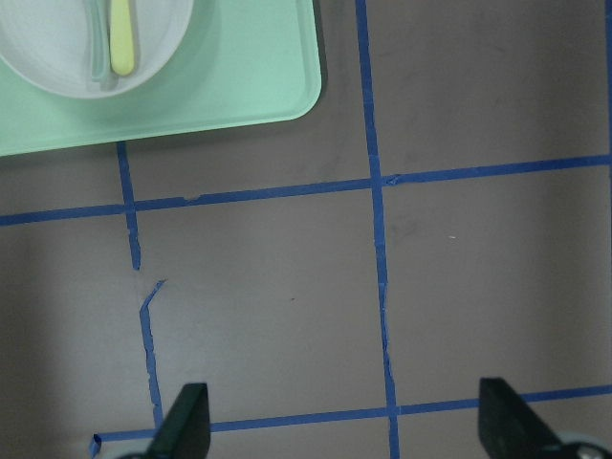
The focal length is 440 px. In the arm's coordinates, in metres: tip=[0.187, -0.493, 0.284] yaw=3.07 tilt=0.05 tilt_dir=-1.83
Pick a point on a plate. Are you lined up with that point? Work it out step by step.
Plate: at (45, 40)
Where the gripper would land: (320, 273)
Gap right in the image ≈ -0.254 m
Gap up in the image ≈ 0.229 m
Image right, in the arm's axes = (cos(yaw), sin(yaw)) = (cos(3.07), sin(3.07)) = (-0.997, 0.072)
Image up, in the arm's axes = (-sin(yaw), cos(yaw)) = (-0.072, -0.997)
Move = gap right × image right + gap up × image up = -0.254 × (-0.997, 0.072) + 0.229 × (-0.072, -0.997) = (0.237, -0.247) m
Target = tip + move = (0.187, -0.493) + (0.237, -0.247) = (0.424, -0.740) m
Distance to move = √(0.237² + (-0.247)²) = 0.342 m
Lined up (within 0.02 m)? 0.342 ≥ 0.02, so no
